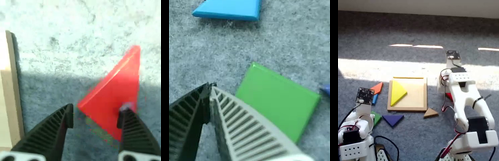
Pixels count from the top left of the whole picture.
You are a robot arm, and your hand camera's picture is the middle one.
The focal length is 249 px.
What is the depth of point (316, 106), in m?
0.124
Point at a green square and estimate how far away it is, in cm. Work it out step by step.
Location: (278, 100)
Edges: (240, 84), (309, 119)
Span in the image = √((309 - 240)² + (119 - 84)²) = 77 px
True span ≈ 3.5 cm
Distance = focal length · true span / span in the image = 249 · 3.5 / 77 = 11.3 cm
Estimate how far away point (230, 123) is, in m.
0.097
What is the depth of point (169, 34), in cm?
13.9
